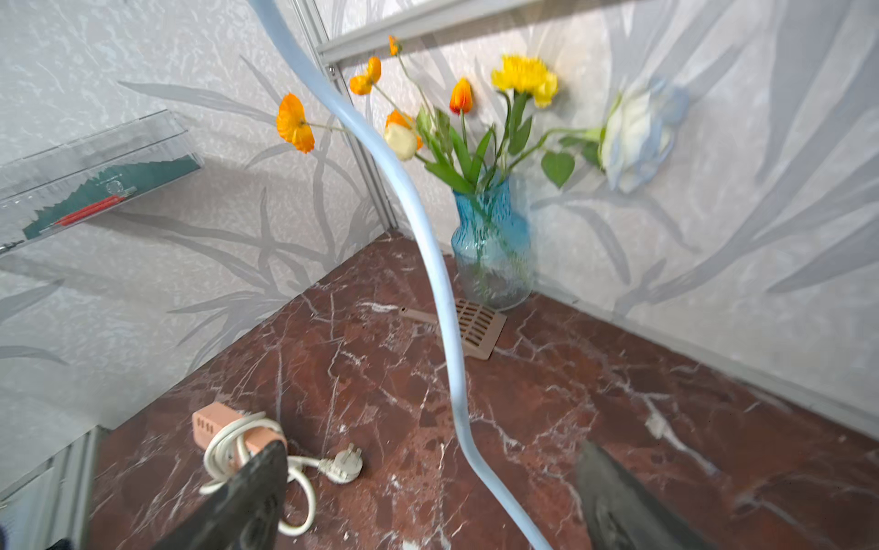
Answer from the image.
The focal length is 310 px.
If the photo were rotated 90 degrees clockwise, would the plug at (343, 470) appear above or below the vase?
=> above
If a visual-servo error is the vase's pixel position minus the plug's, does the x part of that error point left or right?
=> right
